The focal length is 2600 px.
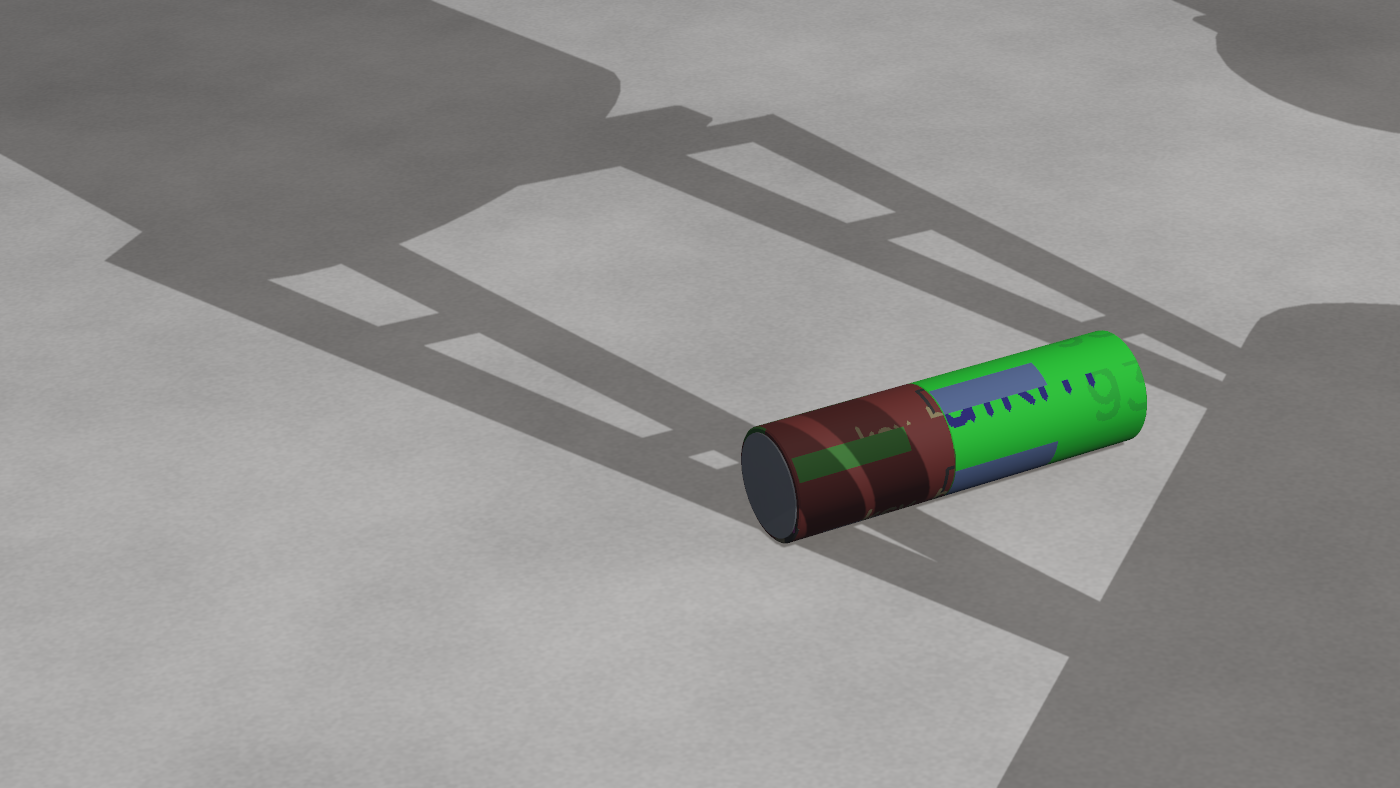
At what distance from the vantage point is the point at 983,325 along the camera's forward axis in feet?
1.19

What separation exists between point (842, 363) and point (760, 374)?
11 millimetres

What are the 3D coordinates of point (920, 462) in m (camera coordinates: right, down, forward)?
(0.026, 0.008, 0.307)

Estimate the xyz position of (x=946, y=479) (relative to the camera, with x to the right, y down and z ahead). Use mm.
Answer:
(29, 10, 310)

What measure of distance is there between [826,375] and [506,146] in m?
0.10

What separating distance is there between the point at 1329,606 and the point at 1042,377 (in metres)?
0.05

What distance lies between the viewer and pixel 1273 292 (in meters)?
0.37

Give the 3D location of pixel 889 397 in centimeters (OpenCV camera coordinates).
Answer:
(2.3, 0.0, 31.0)

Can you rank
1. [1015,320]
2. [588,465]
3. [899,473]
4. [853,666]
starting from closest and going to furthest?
[853,666] < [899,473] < [588,465] < [1015,320]

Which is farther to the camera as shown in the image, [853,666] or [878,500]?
[878,500]

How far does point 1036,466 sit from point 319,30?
8.65 inches

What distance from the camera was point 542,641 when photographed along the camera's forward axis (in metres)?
0.29

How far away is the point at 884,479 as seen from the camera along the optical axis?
30.5 centimetres

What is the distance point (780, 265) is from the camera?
0.38 metres

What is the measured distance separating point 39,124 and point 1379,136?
0.741ft

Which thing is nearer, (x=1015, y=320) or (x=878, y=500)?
(x=878, y=500)

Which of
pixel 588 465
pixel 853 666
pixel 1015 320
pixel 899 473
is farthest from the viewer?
pixel 1015 320

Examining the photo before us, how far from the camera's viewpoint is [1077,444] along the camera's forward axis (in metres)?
0.32

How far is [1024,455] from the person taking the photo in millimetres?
315

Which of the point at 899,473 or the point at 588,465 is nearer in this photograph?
the point at 899,473

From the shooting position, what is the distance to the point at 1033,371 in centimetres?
31.6

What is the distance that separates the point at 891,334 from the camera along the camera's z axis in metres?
0.36

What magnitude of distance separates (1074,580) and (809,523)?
3.1cm
